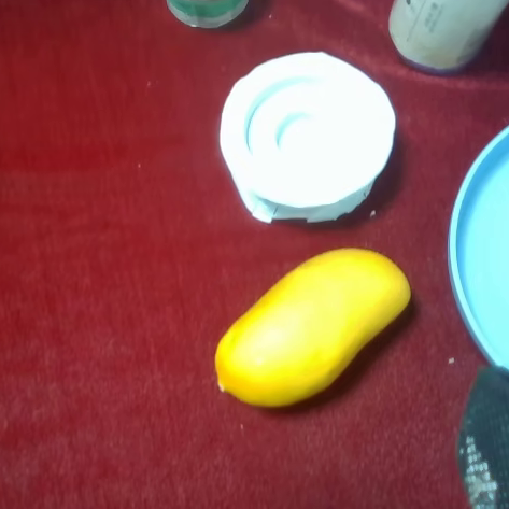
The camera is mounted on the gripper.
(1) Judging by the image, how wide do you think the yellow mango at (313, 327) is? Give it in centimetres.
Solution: Approximately 5.9 centimetres
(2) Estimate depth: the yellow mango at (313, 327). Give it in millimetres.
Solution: Approximately 345 millimetres
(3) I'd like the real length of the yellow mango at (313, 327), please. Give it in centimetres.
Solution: Approximately 11.4 centimetres
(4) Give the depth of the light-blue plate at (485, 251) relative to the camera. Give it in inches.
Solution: Approximately 15.7 inches
